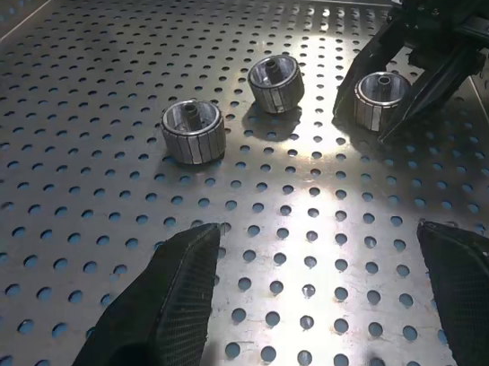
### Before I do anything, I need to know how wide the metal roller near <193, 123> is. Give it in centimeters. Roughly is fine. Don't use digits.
three centimetres

